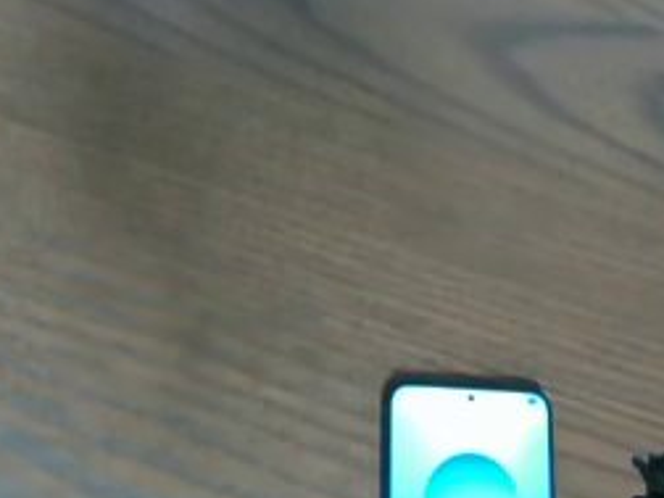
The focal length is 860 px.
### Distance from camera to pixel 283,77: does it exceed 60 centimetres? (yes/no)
no

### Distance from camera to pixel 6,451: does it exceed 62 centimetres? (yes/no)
no

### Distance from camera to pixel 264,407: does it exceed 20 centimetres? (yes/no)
yes

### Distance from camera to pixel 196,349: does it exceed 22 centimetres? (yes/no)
yes

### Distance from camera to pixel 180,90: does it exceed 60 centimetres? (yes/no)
no

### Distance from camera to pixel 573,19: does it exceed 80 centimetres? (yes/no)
no

